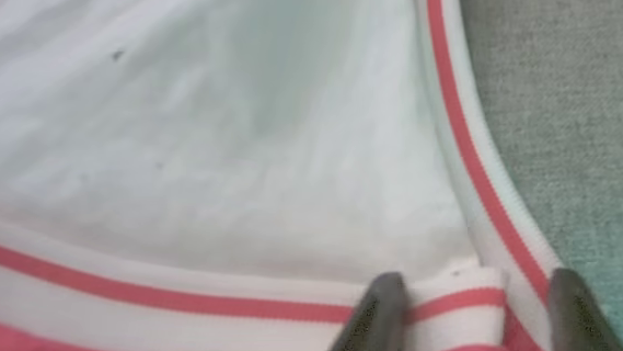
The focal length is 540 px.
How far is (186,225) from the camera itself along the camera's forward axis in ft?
0.41

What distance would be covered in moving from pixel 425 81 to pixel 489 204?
0.04 meters

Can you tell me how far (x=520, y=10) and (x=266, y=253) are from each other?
83mm

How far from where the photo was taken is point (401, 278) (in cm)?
10.3

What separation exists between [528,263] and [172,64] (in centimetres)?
8.8

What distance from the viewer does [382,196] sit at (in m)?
0.12

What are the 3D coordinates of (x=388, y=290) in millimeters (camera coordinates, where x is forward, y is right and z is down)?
(99, 14, 21)

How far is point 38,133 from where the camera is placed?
5.55 inches

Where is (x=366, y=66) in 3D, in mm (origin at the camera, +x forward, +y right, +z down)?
(131, 13, -25)

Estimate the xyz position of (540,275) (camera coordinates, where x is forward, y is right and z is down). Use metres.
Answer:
(0.097, 0.043, 0.019)

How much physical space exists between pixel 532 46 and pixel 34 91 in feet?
0.38

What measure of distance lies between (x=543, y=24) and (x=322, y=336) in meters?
0.09

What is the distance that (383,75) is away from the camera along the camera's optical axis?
0.13 m

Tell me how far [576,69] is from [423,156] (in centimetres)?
4.1

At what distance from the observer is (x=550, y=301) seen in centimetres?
8.7

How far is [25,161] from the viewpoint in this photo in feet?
0.46

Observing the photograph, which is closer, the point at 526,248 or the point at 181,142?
the point at 526,248

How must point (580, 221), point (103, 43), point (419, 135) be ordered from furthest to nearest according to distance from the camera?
point (103, 43), point (419, 135), point (580, 221)

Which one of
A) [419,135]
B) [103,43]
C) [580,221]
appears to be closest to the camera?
[580,221]

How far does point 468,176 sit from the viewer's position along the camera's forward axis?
0.11m

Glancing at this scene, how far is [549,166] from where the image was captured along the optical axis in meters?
0.11

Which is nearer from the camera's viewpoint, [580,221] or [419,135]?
[580,221]

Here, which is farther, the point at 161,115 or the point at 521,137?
the point at 161,115
